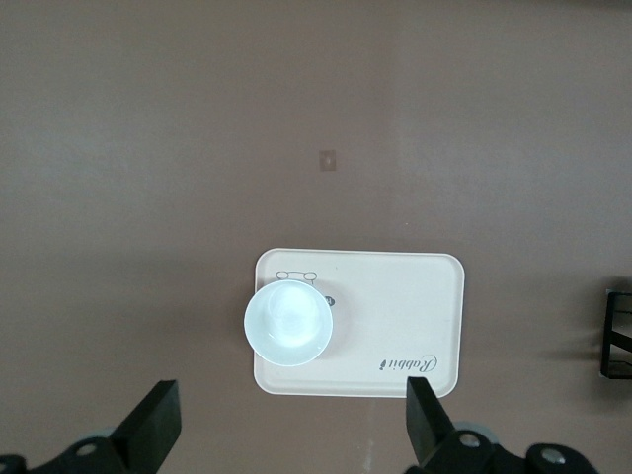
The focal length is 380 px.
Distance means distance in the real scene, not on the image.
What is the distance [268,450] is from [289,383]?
0.11 m

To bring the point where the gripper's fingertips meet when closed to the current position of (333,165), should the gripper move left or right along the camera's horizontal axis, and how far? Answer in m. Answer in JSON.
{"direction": "right", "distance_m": 0.031}

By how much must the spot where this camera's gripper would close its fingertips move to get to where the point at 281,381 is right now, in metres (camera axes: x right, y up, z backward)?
(-0.046, -0.150, -0.412)

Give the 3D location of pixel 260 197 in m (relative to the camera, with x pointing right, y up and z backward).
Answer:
(-0.085, 0.064, -0.556)

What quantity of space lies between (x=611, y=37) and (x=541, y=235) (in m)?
0.29

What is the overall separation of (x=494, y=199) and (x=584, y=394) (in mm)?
332

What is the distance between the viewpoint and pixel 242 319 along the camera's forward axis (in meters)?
0.57

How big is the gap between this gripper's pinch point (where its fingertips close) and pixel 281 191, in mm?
416

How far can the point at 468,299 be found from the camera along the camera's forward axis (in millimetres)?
570

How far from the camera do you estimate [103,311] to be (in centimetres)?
56.9

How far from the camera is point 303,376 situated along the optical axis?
1.891 ft

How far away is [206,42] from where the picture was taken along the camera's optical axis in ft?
1.77

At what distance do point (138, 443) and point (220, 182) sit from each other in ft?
1.54

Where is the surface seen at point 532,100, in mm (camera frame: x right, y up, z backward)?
(307, 203, -546)

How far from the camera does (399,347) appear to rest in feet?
1.88

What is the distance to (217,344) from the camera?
574 millimetres

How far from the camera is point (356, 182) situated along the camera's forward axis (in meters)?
0.56

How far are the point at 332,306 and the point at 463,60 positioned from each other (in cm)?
40.1

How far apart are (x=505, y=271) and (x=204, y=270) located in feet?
1.46

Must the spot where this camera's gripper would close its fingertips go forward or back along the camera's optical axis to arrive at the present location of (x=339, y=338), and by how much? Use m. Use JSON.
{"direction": "forward", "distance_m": 0.408}

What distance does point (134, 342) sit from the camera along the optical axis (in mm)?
573

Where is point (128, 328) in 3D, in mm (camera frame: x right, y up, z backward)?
(-286, -131, -571)
